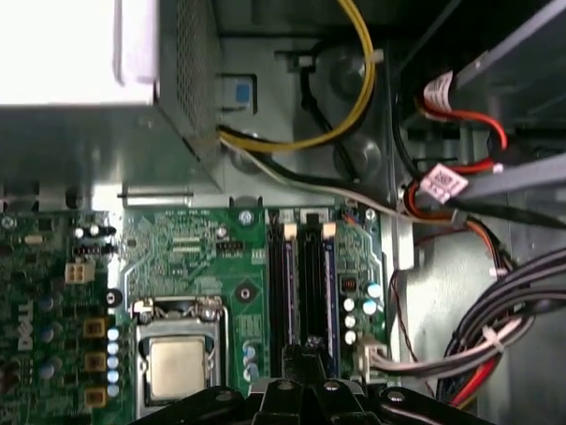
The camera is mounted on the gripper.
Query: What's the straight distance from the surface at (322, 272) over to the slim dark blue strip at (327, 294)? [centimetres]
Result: Approx. 1.2 cm
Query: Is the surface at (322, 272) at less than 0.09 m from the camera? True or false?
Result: False
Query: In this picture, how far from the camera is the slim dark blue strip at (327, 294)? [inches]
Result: Approx. 7.8 in
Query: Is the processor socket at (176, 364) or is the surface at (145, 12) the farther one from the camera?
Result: The processor socket at (176, 364)
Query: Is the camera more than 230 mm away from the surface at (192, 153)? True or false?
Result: False
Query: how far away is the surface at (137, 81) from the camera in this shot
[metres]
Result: Approx. 0.073 m
